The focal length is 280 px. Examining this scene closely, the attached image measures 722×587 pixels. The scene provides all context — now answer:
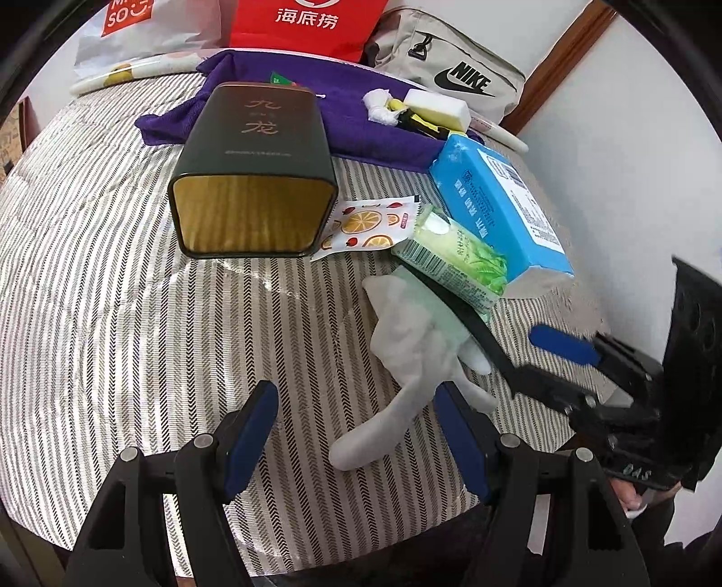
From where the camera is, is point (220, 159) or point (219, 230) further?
point (219, 230)

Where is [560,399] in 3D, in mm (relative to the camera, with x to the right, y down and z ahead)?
(108, 45, 113)

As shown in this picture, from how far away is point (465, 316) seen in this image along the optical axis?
6.44 inches

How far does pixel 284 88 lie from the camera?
14.4 cm

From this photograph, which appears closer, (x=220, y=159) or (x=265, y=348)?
(x=220, y=159)

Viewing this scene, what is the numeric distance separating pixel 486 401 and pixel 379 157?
0.224 m

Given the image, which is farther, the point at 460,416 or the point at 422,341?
the point at 422,341

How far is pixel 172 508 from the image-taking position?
0.086 meters

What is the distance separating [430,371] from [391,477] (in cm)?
6.3

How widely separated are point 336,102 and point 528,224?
261 mm

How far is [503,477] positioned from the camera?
0.062 metres

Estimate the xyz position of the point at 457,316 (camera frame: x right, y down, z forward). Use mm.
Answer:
(62, 2, 162)

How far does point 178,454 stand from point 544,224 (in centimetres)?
29.5

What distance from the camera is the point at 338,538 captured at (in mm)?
109

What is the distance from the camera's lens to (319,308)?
159 millimetres

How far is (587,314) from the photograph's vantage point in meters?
0.310

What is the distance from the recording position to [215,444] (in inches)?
2.84
